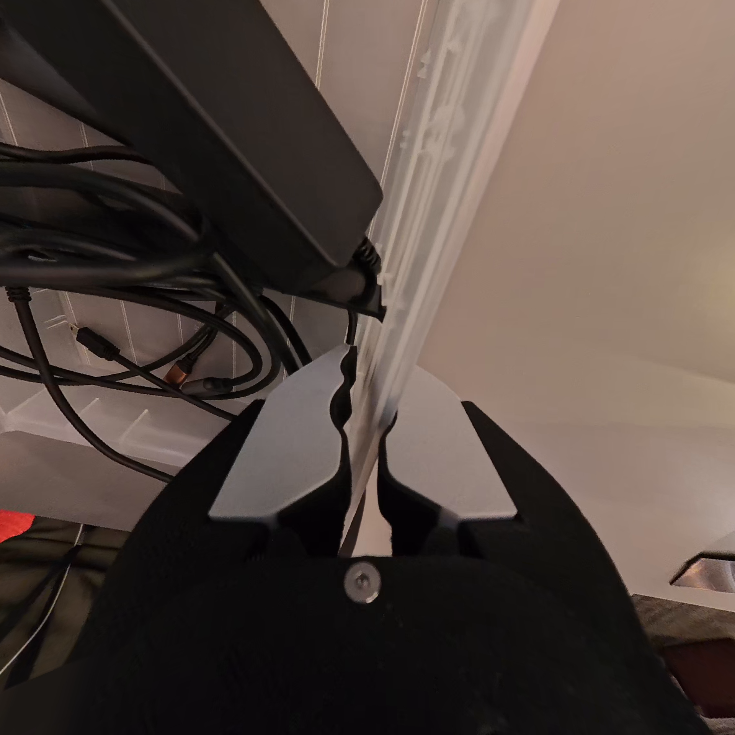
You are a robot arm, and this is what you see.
**How far is the copper-coloured collar @ (178, 371) to the spot at pixel (11, 240) (centimetres)?**
about 12.3 centimetres

**Taking depth into account, what's the distance between the spot at pixel (360, 338) and the large black block @ (222, 151) (centimetres)?**
about 9.9 centimetres

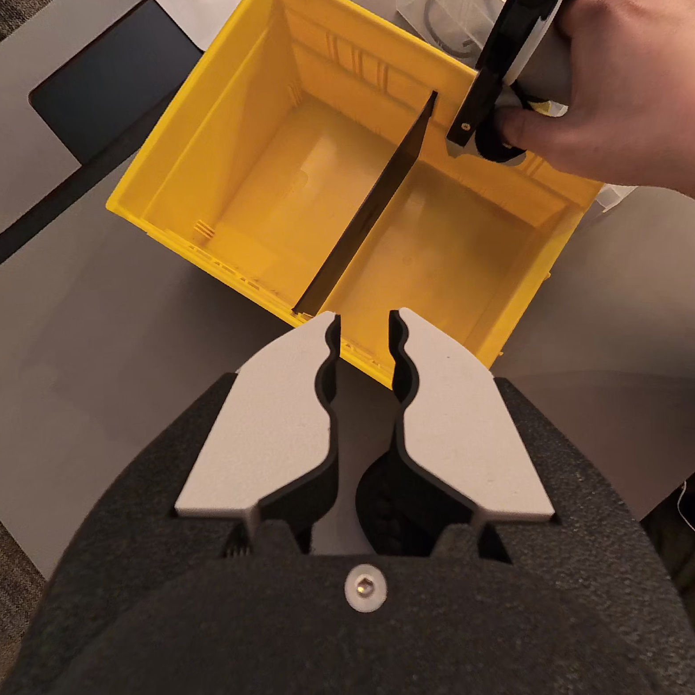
**How far is the spot at pixel (143, 280) to the yellow bin @ (202, 134) (centimetres)?**
about 15.3 centimetres

**Taking depth into account, what's the distance between the dark flat panel @ (115, 83) and the black divider @ (372, 207) (centimetres)?**
about 30.2 centimetres

